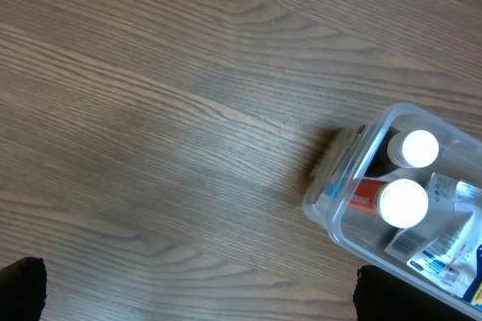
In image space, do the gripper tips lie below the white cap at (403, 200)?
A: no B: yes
B: yes

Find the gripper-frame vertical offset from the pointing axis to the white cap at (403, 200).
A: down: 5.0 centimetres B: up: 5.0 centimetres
A: down: 5.0 centimetres

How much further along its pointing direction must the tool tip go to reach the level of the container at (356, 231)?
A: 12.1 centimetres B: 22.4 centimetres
B: 22.4 centimetres

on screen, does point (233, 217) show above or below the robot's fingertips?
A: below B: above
B: above

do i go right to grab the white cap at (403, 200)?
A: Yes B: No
A: Yes

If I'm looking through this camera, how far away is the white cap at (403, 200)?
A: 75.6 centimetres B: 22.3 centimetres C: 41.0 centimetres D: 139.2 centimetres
B: 22.3 centimetres

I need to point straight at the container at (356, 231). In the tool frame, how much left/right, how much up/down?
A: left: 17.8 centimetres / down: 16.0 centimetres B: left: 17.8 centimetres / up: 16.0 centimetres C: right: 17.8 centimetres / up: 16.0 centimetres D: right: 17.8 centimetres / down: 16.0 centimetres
D: right: 17.8 centimetres / down: 16.0 centimetres

